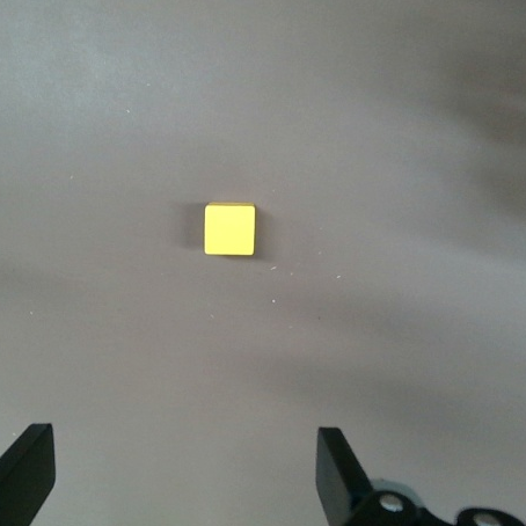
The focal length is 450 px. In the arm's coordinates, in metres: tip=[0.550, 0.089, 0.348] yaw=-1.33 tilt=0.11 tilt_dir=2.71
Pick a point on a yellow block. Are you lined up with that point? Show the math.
Yellow block: pixel (228, 220)
Where the gripper would land: (228, 265)
Gap right in the picture ≈ 0.003 m
Gap up in the picture ≈ 0.055 m
Picture right, in the arm's axes = (cos(yaw), sin(yaw)) = (cos(-1.33), sin(-1.33)) = (0.238, -0.971)
Picture up, in the arm's axes = (-sin(yaw), cos(yaw)) = (0.971, 0.238)
Move = gap right × picture right + gap up × picture up = 0.003 × (0.238, -0.971) + 0.055 × (0.971, 0.238) = (0.054, 0.010) m
New position = tip + move = (0.550, 0.089) + (0.054, 0.010) = (0.604, 0.099) m
Length of the move = √(0.054² + 0.010²) = 0.055 m
Lined up (within 0.02 m)? 0.055 ≥ 0.02, so no
